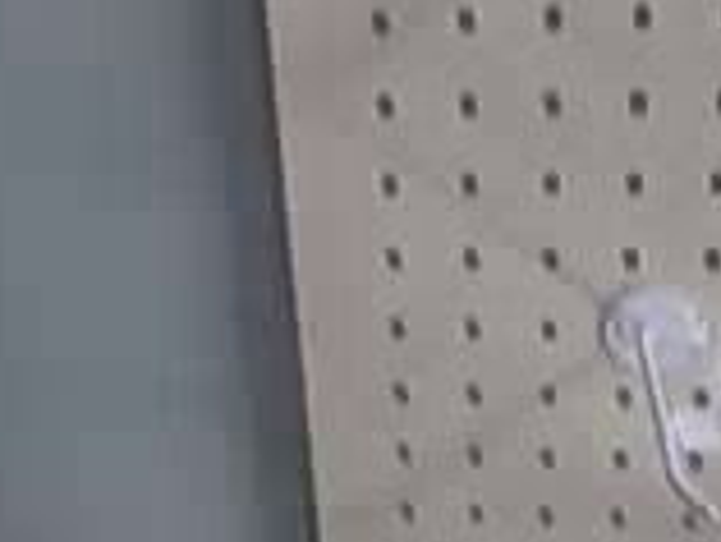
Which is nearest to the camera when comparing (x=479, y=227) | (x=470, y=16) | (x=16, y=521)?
(x=470, y=16)

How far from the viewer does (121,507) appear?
1.575 feet

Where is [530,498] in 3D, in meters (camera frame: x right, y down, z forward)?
(0.070, 0.093, 0.408)

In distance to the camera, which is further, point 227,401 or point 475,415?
point 227,401

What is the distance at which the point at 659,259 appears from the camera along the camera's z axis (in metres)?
0.36

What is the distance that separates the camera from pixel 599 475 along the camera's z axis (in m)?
0.40

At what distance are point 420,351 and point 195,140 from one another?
121mm

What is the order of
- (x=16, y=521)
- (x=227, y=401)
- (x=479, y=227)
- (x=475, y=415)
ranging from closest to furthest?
(x=479, y=227), (x=475, y=415), (x=227, y=401), (x=16, y=521)

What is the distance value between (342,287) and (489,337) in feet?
0.19

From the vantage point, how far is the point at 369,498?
41.9 cm

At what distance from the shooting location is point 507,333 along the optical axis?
0.38 m

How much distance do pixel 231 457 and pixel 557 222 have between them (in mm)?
193

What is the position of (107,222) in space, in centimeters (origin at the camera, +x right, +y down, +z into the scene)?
(-10.4, -2.0, 41.6)

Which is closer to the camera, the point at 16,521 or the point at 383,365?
the point at 383,365

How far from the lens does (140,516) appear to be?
1.579 feet

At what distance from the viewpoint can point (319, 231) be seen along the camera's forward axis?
37.3 cm

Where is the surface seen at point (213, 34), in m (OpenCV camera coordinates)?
(-0.055, -0.089, 0.374)

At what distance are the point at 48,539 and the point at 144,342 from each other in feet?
0.43

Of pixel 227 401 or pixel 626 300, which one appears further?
pixel 227 401

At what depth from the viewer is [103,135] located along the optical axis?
399 mm

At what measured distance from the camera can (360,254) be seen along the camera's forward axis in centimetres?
37.4

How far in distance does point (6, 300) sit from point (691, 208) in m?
0.29

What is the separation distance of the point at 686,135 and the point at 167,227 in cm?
20.7
